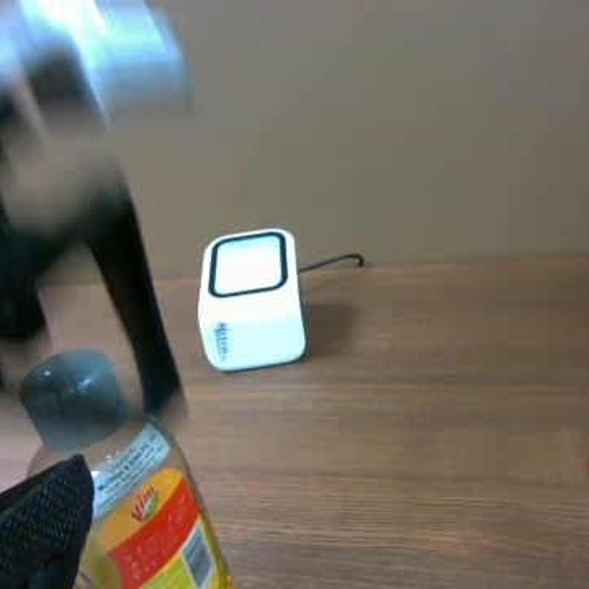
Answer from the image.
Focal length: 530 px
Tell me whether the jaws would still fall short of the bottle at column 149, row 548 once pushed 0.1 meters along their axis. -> no
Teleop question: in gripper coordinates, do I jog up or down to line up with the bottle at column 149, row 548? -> down
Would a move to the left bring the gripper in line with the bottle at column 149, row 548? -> yes
